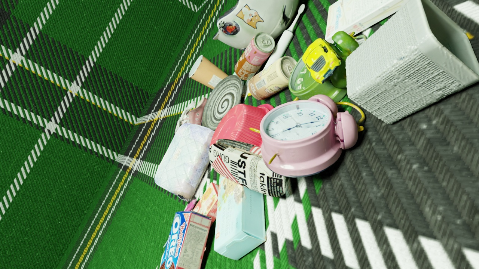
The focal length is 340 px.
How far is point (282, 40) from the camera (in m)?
0.822
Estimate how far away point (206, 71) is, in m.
1.021
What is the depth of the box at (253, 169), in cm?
57.3
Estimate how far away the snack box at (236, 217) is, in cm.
60.3
